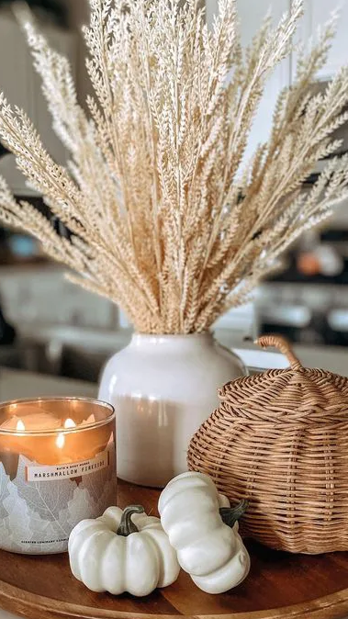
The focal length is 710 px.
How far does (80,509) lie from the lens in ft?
1.65

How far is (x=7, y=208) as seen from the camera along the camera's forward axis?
73cm

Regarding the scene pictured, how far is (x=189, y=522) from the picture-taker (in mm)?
437

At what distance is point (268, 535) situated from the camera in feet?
1.62

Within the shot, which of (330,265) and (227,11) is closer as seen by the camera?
(227,11)

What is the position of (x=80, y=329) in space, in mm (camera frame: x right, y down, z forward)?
(-287, 61, 2179)

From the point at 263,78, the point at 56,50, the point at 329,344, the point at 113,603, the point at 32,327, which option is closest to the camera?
the point at 113,603

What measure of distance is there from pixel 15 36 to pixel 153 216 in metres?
0.47

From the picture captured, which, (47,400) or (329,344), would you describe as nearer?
(47,400)

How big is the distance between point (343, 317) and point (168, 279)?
305 cm

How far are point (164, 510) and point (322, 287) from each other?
330cm

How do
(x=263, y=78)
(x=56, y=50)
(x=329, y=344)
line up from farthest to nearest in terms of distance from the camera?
(x=329, y=344)
(x=56, y=50)
(x=263, y=78)

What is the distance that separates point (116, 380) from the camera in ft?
2.13

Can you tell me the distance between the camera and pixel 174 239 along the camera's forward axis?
594mm

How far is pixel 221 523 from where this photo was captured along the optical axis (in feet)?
1.47

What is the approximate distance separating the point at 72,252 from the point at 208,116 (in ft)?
0.59

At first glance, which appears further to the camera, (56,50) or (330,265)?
(330,265)

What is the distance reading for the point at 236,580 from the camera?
44 centimetres

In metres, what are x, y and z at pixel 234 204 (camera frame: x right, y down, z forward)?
(0.05, -0.09, 0.63)

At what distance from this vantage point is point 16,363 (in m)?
1.89

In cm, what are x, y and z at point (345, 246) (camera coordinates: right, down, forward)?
(88, -32, 371)

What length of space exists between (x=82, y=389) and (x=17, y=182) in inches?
19.2

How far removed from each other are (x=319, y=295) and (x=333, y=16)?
10.3 feet
